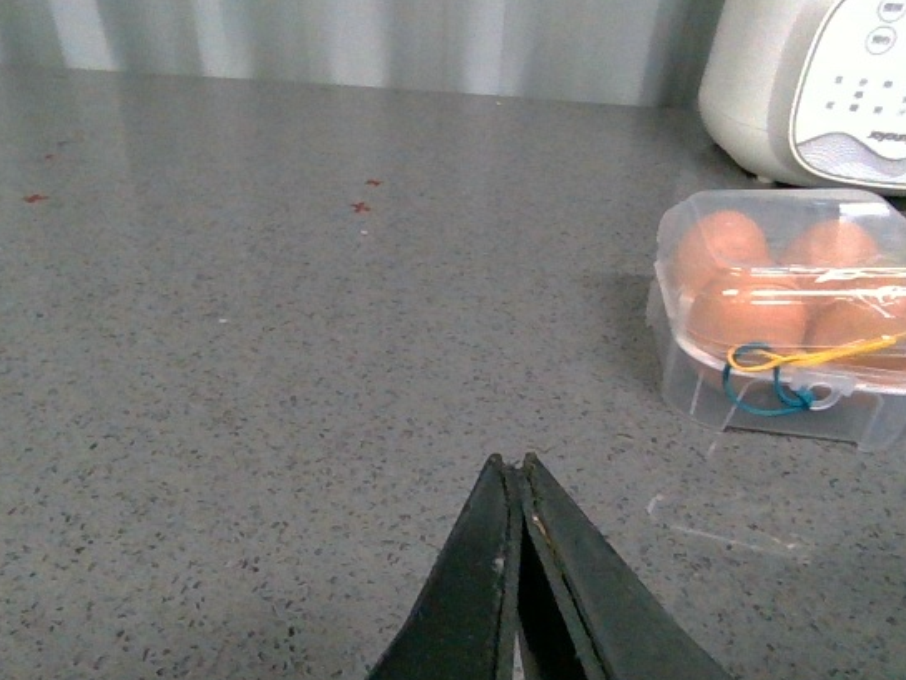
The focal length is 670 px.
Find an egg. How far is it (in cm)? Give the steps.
Location: (727, 241)
Endpoints: (673, 264), (760, 231)
Apparent size = √((760 − 673)² + (264 − 231)²) = 93 px
Physical size ≈ 3.9 cm
Distance = focal length × physical size ÷ apparent size = 670 × 3.9 ÷ 93 = 28.1 cm
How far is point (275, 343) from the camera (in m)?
0.299
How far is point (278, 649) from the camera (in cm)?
17.8
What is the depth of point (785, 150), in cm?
47.0
